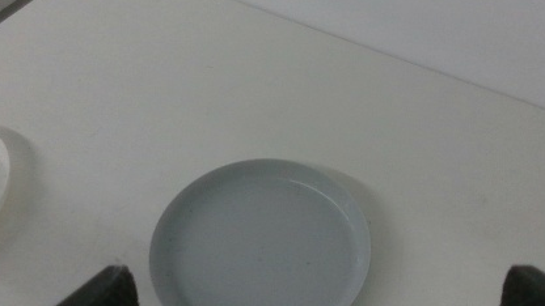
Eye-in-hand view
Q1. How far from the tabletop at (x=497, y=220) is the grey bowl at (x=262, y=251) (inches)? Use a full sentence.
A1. The Euclidean distance from the grey bowl at (x=262, y=251) to the tabletop at (x=497, y=220) measures 8.3 in.

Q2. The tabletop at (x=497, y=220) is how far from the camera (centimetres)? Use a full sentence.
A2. Along the camera's viewing axis, the tabletop at (x=497, y=220) is 52.6 cm out.

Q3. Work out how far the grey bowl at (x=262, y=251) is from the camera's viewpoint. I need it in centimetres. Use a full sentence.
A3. The camera sees the grey bowl at (x=262, y=251) at a depth of 51.6 cm.

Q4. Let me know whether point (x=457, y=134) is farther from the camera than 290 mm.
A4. yes

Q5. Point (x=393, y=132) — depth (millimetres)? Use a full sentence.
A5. From where the picture was taken, point (x=393, y=132) is about 589 mm away.

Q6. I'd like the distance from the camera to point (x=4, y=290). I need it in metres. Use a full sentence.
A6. Point (x=4, y=290) sits 0.519 m from the camera.

